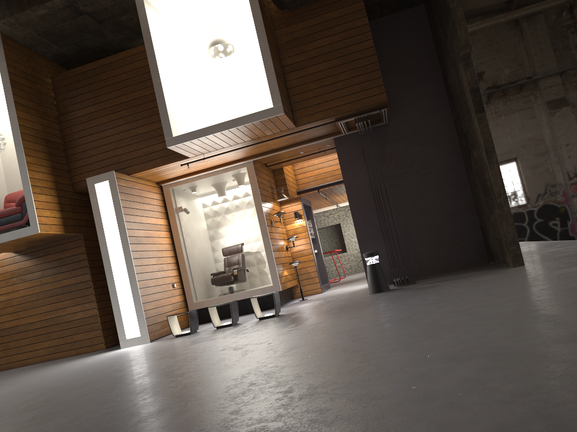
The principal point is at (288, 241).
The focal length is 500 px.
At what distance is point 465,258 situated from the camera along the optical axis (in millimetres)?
9316

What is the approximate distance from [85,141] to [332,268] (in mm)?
11679

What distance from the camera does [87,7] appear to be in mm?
8379

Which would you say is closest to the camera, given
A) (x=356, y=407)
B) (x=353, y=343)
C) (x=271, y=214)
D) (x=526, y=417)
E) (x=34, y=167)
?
(x=526, y=417)

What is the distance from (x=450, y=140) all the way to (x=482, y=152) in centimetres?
195

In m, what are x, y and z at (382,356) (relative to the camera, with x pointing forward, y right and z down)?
(3.30, 0.62, 0.76)

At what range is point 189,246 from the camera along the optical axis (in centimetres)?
1077

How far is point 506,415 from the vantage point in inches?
71.6

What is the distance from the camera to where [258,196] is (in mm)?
10035

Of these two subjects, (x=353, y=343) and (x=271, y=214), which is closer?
(x=353, y=343)

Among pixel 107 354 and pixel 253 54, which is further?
pixel 253 54

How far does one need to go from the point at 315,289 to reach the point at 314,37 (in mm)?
5496

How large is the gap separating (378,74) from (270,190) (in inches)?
148

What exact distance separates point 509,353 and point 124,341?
737 cm

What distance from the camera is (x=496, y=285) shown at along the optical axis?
5.67 m

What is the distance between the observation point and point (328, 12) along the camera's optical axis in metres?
8.50

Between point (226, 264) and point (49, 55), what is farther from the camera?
point (226, 264)

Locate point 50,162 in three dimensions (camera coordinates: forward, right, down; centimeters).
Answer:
(902, -430, -141)

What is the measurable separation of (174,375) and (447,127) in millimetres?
7193

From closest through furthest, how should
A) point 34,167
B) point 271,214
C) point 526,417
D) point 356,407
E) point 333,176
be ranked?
point 526,417, point 356,407, point 34,167, point 271,214, point 333,176

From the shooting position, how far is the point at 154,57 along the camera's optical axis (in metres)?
8.15

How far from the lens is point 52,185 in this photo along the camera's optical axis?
893 centimetres

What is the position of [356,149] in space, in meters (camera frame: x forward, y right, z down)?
(9.77, 1.33, -1.80)
